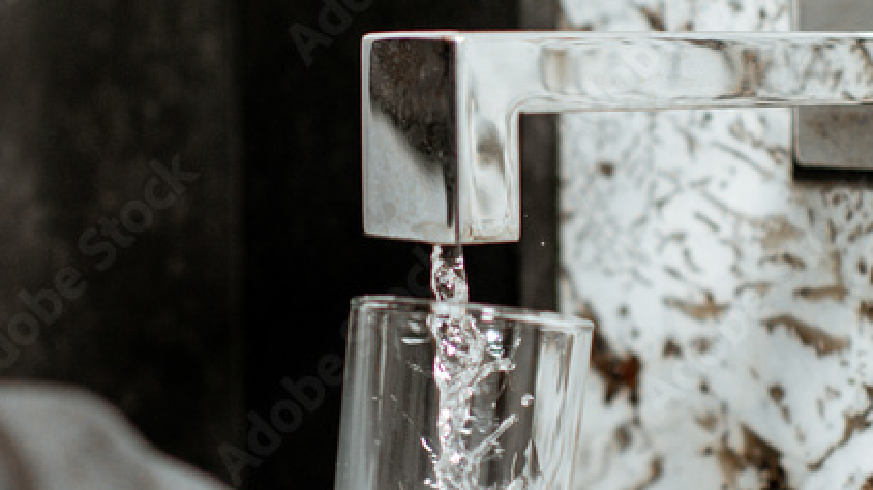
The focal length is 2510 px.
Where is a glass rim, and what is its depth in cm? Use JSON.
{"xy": [476, 311], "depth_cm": 62.0}
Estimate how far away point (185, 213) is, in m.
0.826
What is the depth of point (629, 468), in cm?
75.0
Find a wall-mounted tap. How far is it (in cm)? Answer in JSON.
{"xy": [816, 71], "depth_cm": 62.5}
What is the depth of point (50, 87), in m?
0.791
